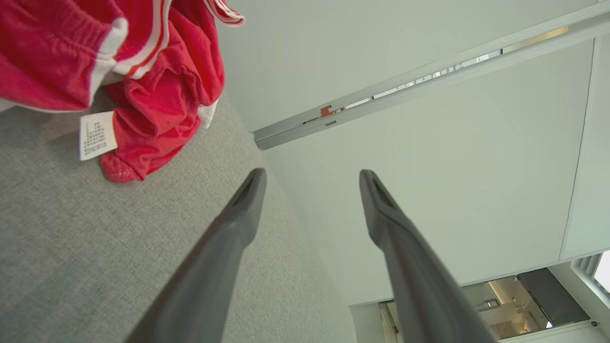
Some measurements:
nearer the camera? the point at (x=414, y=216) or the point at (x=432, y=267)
point at (x=432, y=267)
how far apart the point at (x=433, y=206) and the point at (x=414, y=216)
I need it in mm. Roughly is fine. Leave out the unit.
74
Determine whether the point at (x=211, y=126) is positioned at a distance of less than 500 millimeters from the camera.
Yes
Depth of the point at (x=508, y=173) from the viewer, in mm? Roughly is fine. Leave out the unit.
766
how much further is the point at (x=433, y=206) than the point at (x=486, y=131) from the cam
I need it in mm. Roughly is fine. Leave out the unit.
149
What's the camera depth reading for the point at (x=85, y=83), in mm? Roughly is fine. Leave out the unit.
110
